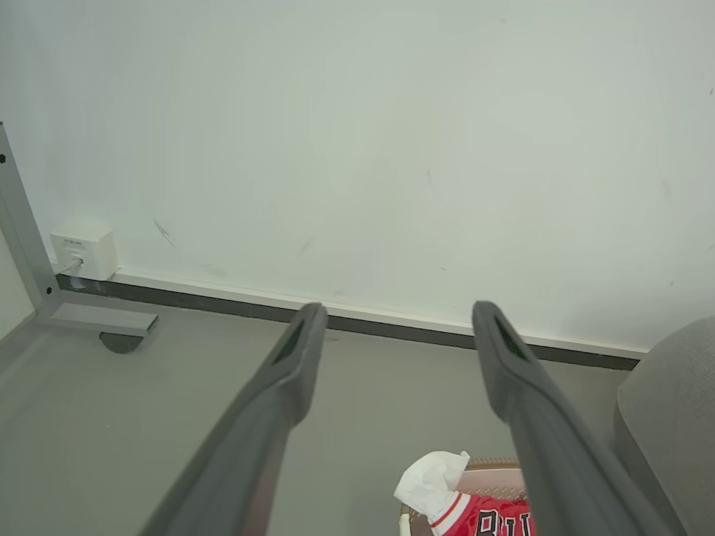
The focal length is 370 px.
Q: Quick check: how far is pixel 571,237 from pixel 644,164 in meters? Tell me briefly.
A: The segment joining pixel 571,237 and pixel 644,164 has a length of 0.171 metres.
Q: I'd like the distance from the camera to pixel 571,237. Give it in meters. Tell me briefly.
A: The distance between the lens and pixel 571,237 is 0.669 metres.
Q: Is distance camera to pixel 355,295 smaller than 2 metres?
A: Yes
